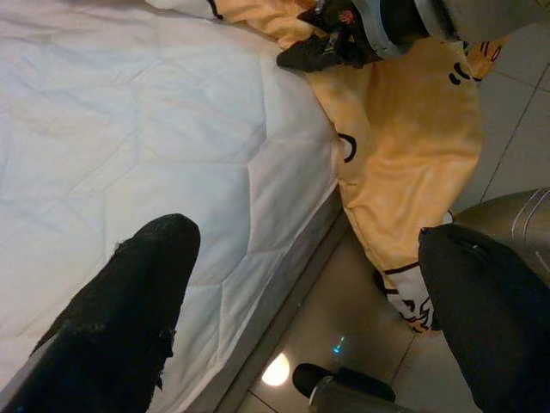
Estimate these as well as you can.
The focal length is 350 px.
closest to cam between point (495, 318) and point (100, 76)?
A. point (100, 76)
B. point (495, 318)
B
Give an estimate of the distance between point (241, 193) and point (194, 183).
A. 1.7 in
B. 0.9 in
A
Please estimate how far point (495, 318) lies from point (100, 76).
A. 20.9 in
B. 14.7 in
B
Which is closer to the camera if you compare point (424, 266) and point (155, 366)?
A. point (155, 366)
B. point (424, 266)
A
